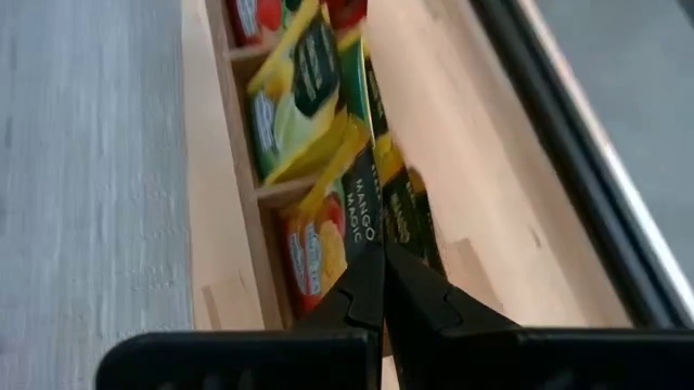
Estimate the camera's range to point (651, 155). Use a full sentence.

Point (651, 155) lies at roughly 117.7 cm from the camera.

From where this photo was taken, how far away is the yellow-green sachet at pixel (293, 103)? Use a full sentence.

The camera depth at the yellow-green sachet at pixel (293, 103) is 16.5 cm.

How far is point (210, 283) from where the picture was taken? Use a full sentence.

The range from the camera to point (210, 283) is 20.5 cm.

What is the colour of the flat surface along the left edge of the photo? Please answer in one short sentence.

The surface is grey.

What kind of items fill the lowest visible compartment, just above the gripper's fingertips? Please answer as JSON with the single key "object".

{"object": "sachets"}

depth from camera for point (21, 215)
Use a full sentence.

The depth of point (21, 215) is 21.0 cm.

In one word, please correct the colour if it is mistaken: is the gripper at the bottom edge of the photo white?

Black

